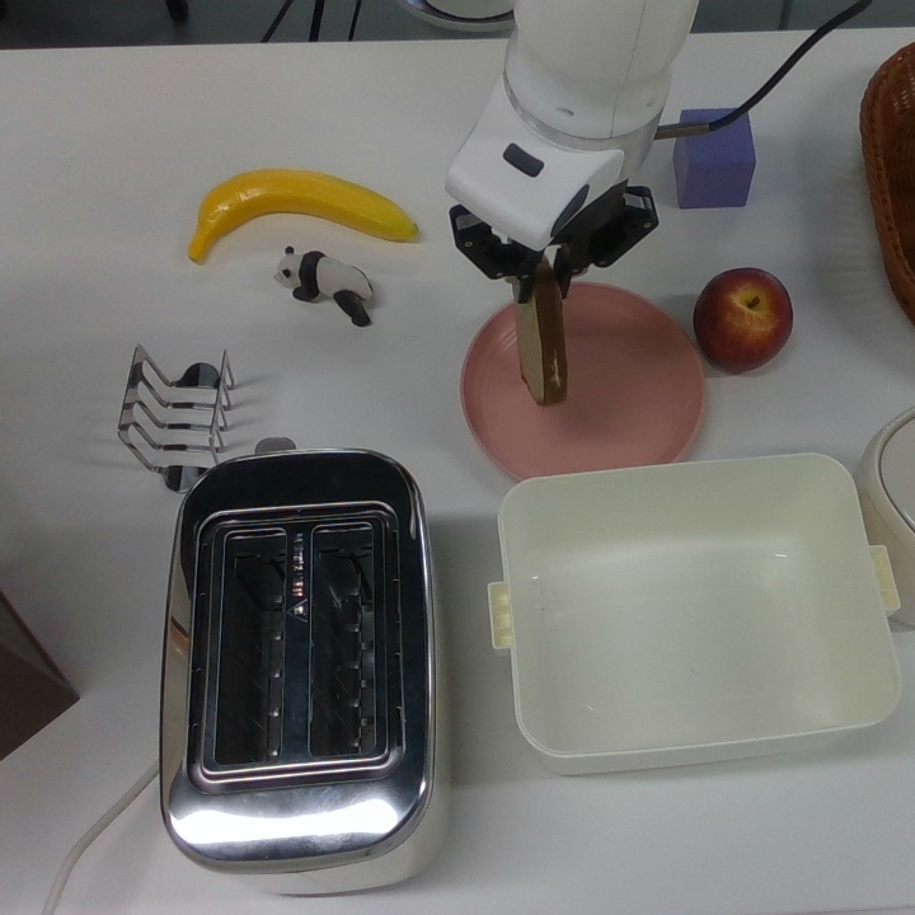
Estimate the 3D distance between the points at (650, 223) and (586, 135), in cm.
15.7
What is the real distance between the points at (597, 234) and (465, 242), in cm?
10.4
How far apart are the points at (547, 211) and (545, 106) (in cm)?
5.2
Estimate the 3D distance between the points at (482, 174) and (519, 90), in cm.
4.6
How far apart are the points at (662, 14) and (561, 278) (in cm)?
29.4
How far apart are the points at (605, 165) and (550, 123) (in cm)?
3.7
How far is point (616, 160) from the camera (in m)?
0.594
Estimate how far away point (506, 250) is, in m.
0.752
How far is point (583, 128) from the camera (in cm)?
57.3
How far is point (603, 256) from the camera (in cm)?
75.6
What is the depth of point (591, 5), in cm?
49.7
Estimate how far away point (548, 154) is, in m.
0.584
